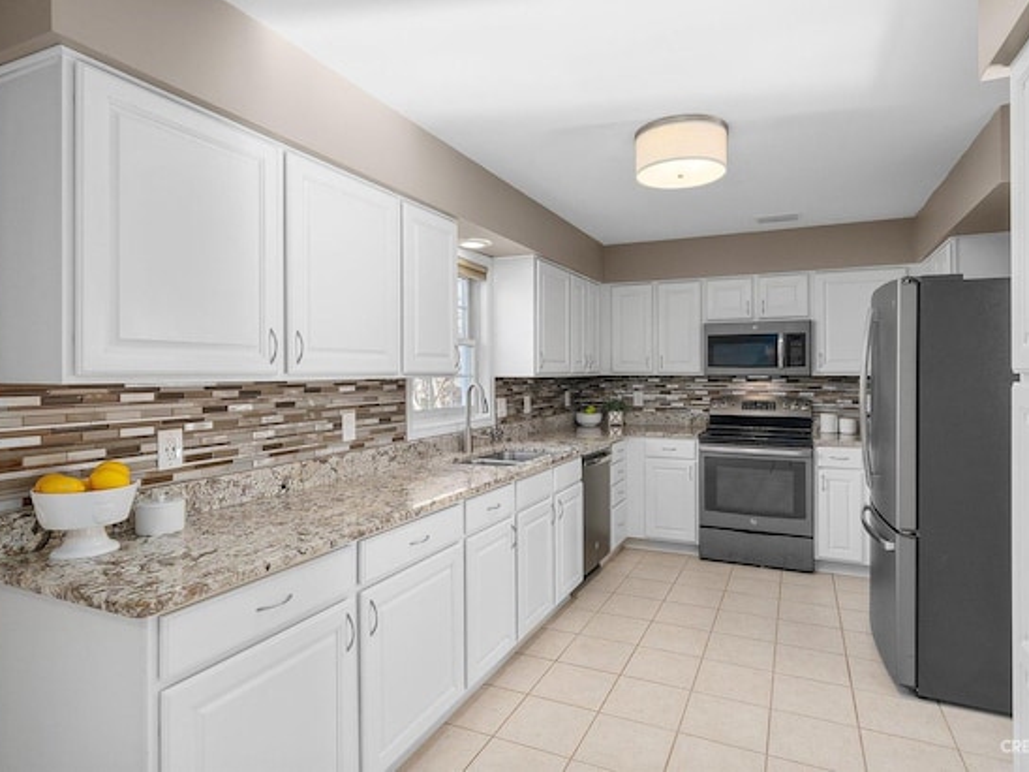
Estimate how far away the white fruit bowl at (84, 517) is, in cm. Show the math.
Opposite edges: (31, 498), (135, 498)
True size: about 25.1 cm
Apparent size = 135 - 31 = 104 px
Focal length: about 600 px
Distance = focal length * true size / apparent size = 600 * 25.1 / 104 = 144.8 cm
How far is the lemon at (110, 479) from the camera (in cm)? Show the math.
Opposite edges: (88, 481), (132, 481)
True size: about 10.9 cm
Apparent size = 132 - 88 = 44 px
Distance = focal length * true size / apparent size = 600 * 10.9 / 44 = 148.6 cm
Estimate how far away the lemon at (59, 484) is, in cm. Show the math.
Opposite edges: (33, 486), (86, 484)
True size: about 12.7 cm
Apparent size = sqrt((86 - 33)^2 + (486 - 484)^2) = 53 px
Distance = focal length * true size / apparent size = 600 * 12.7 / 53 = 143.8 cm
